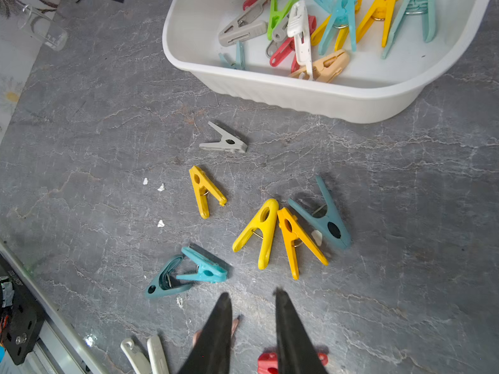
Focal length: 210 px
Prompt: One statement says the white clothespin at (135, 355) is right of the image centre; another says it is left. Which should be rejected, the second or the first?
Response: the first

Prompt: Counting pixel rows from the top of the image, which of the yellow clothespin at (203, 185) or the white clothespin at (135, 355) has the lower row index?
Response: the yellow clothespin

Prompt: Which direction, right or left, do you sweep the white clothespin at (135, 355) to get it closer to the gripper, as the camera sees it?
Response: right

